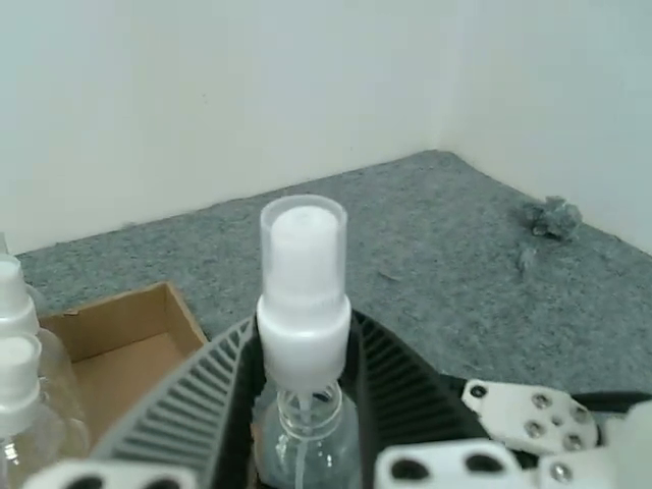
Query: Determine whether point (x=125, y=274) is located at a distance greater than 10 inches from the camera.
Result: Yes
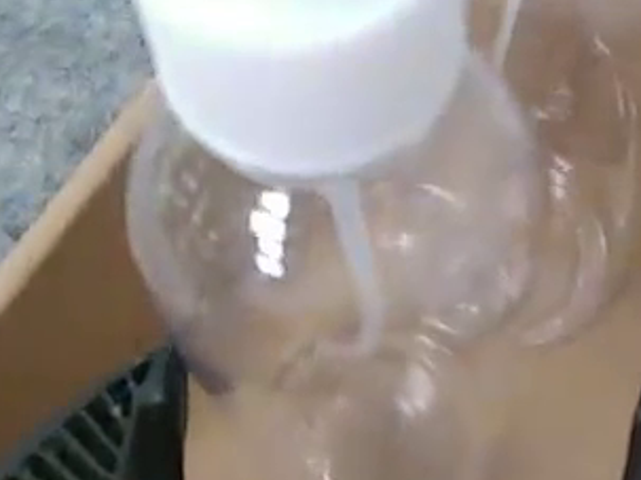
Query: Determine whether point (x=570, y=299) is located at a distance greater than 3 inches from the camera.
Result: Yes
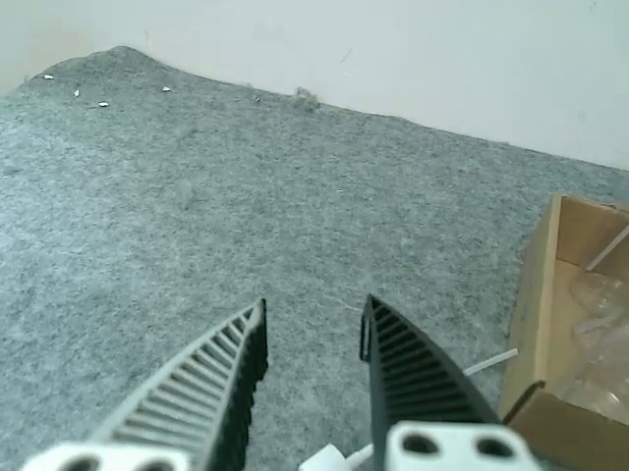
Query: Determine whether point (x=399, y=182) is located at a distance greater than 7 inches from the camera.
Result: Yes
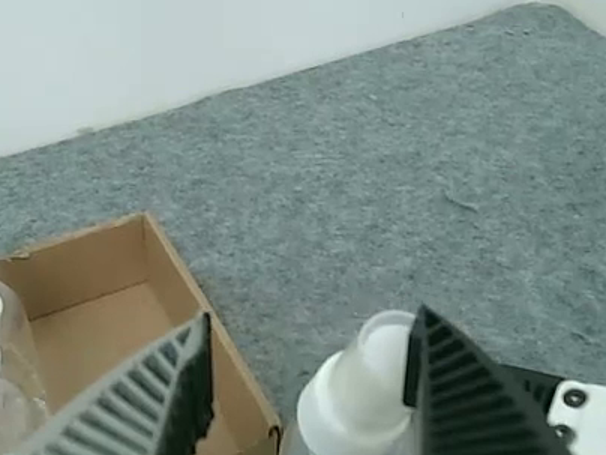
Query: Determine whether point (x=254, y=296) is located at a distance greater than 8 inches from the camera.
Result: Yes
